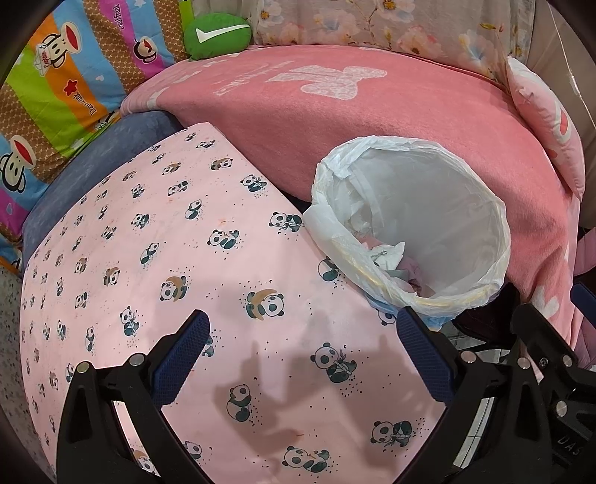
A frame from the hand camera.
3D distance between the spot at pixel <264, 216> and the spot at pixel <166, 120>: 63.2 centimetres
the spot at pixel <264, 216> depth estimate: 24.7 centimetres
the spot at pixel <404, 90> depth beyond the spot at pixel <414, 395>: 22.1 centimetres
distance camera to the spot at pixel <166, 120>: 56.6 centimetres
